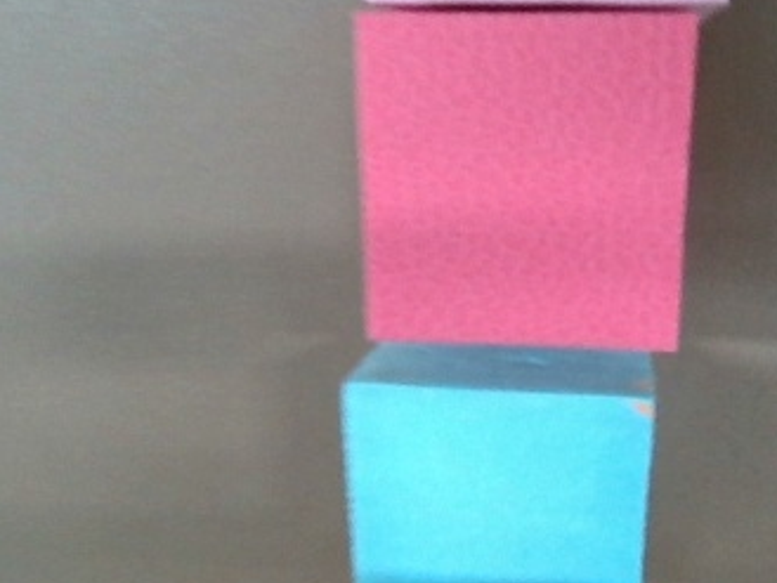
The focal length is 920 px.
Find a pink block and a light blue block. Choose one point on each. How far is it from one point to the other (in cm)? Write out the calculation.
Pink block: at (523, 138), depth ≈ 15.9 cm
Light blue block: at (497, 459), depth ≈ 17.5 cm
Difference across the image ≈ 5.8 cm
Depth difference = 17.5 − 15.9 = 1.6 cm
Distance = √(difference across the image² + depth difference²) = √(5.8² + 1.6²) = 6.0 cm
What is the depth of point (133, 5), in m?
0.22
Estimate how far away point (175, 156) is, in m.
0.23
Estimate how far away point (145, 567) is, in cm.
26.1
